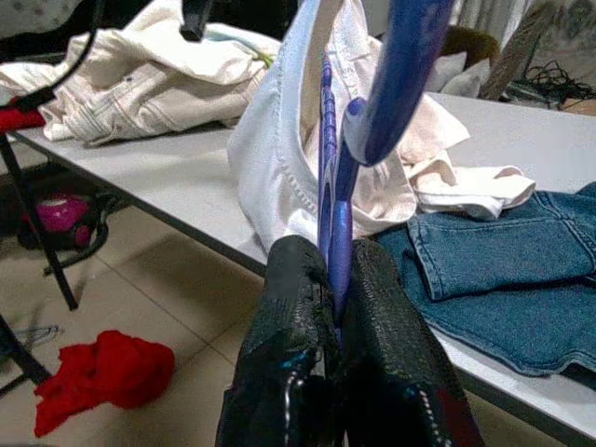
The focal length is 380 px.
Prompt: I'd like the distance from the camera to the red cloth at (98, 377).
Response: It's about 1.011 m away.

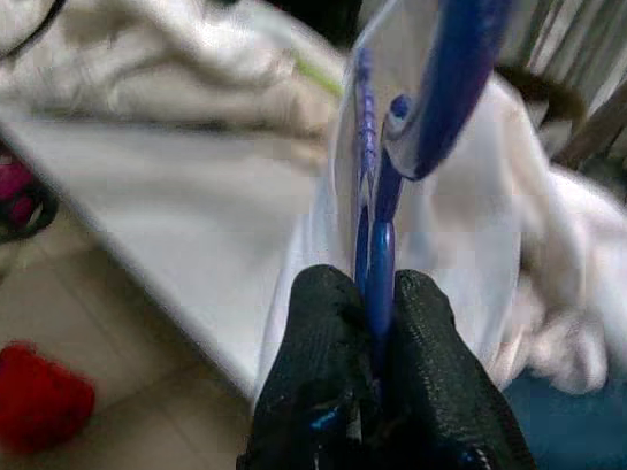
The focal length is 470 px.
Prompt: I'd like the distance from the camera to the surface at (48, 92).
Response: It's about 0.520 m away.

